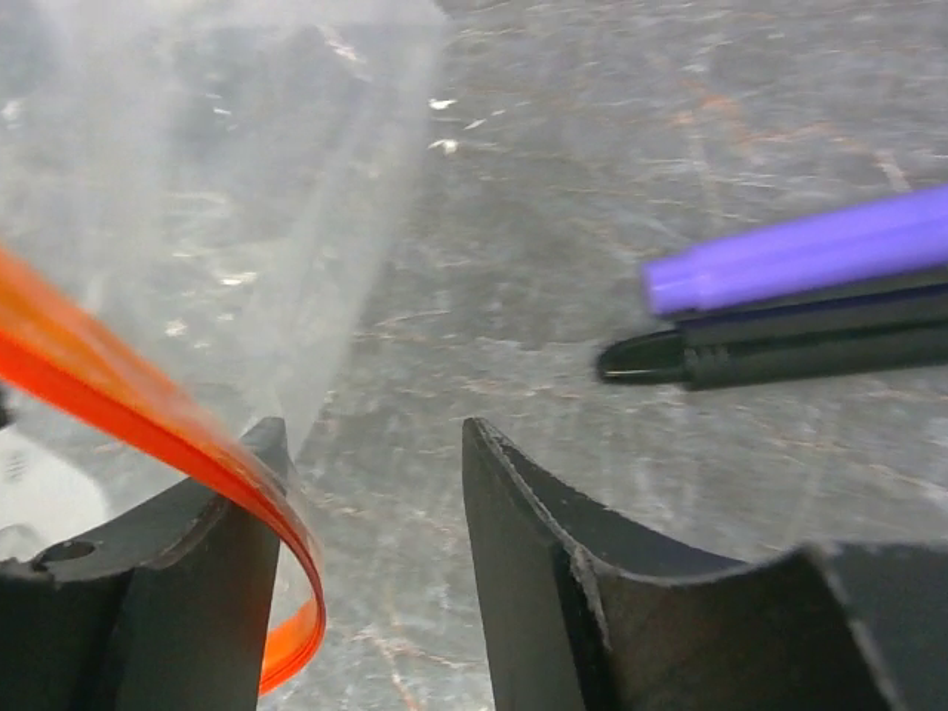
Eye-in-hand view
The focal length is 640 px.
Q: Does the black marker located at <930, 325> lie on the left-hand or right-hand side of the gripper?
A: Right.
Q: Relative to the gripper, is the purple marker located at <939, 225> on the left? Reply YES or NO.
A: NO.
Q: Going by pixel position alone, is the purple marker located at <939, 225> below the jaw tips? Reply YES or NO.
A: NO.
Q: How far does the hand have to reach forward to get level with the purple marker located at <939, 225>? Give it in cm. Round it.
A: 12 cm.
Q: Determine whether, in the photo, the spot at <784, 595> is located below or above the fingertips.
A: Below.
